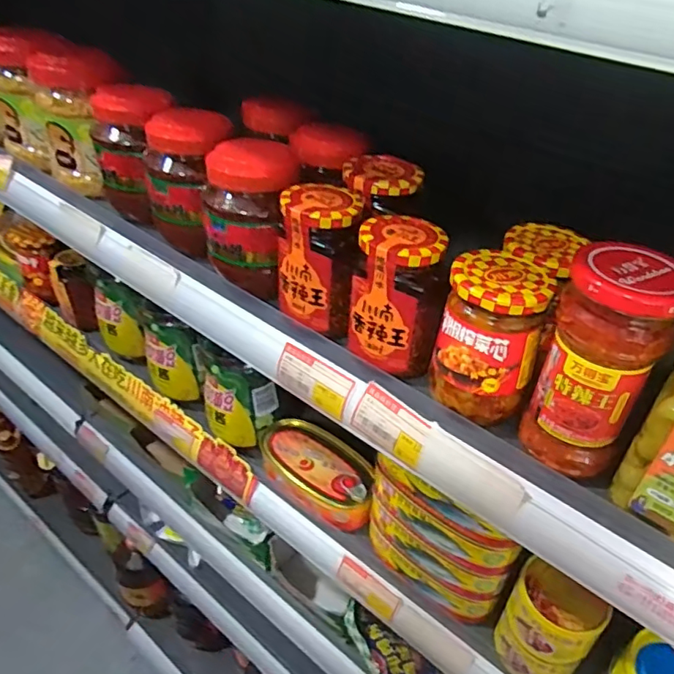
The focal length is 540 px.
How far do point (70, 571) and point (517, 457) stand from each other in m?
1.60

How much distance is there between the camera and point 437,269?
1.179 ft

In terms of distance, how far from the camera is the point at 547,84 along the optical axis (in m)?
0.56

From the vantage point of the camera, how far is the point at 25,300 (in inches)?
33.90

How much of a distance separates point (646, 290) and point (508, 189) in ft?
1.26

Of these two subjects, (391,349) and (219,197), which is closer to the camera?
(391,349)

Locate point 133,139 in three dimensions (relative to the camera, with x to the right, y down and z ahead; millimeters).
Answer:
(-193, -190, 563)

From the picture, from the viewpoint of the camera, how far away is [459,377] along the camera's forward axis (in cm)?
34.4

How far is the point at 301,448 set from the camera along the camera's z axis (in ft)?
1.93

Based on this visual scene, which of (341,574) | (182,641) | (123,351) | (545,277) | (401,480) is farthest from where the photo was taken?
(182,641)

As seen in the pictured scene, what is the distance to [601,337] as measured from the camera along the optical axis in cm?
27.0

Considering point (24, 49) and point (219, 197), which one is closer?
point (219, 197)

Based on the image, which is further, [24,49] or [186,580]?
[186,580]

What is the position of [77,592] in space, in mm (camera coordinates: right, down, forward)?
(-708, 713, 1572)

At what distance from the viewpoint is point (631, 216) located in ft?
1.87

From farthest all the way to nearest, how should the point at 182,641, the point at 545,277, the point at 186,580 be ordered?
1. the point at 182,641
2. the point at 186,580
3. the point at 545,277

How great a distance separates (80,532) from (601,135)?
1508mm

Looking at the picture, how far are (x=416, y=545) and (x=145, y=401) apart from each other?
0.41 m

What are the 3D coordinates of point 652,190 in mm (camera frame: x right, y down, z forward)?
(340, -157, 554)

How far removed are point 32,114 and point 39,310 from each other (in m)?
0.31

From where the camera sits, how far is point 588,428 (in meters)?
0.30

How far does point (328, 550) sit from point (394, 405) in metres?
0.24

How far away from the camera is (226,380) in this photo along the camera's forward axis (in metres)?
0.57
